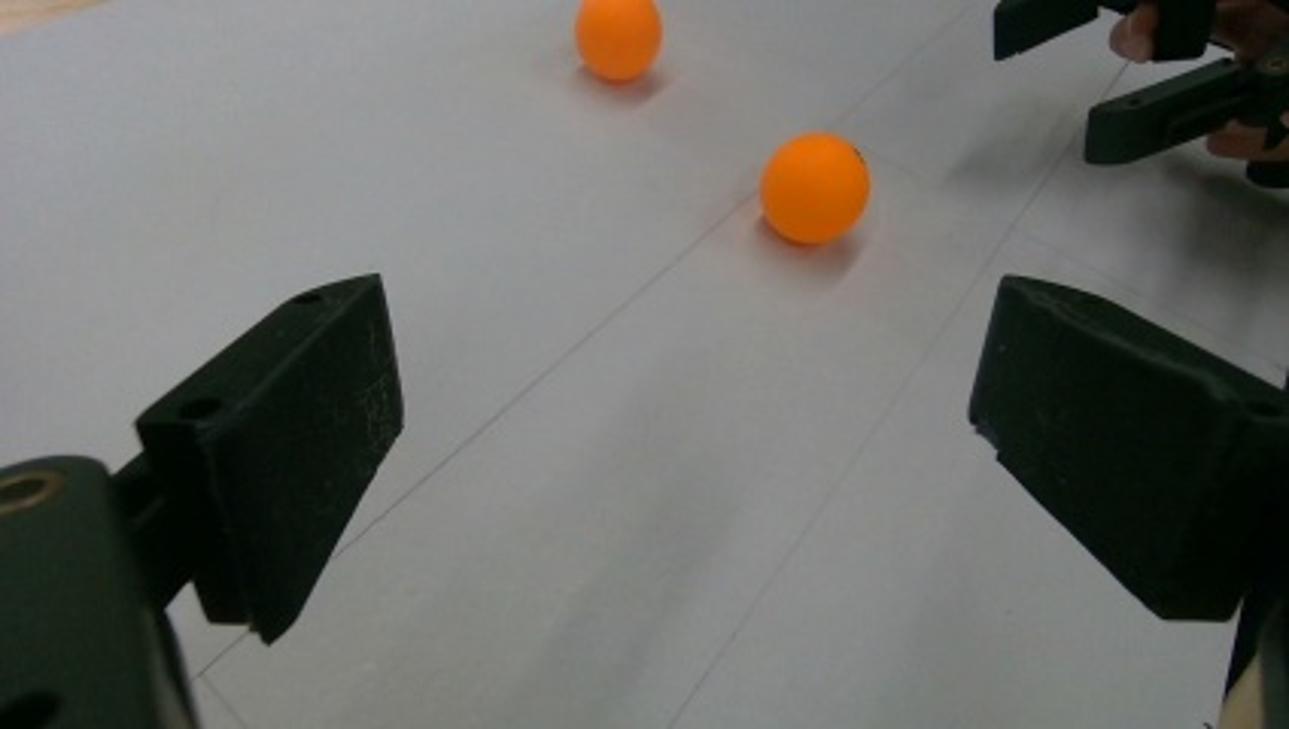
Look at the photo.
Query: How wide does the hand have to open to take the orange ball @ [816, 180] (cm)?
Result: 3.9 centimetres
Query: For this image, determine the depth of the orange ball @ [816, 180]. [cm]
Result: 23.1 centimetres
